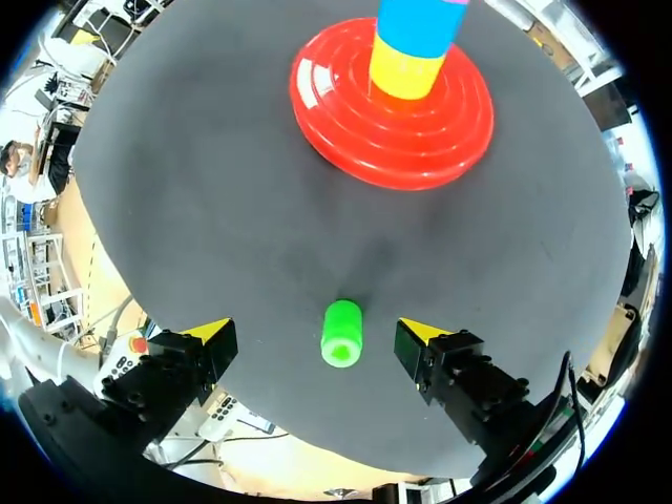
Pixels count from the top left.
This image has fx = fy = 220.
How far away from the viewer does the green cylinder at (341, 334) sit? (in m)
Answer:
0.118 m, roughly.
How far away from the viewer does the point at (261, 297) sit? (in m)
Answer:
0.174 m, roughly.
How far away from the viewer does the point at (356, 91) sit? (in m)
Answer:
0.127 m, roughly.
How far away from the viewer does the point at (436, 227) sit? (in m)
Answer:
0.151 m, roughly.
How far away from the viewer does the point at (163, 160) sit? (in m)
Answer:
0.177 m, roughly.
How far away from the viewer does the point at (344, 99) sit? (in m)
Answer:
0.129 m, roughly.
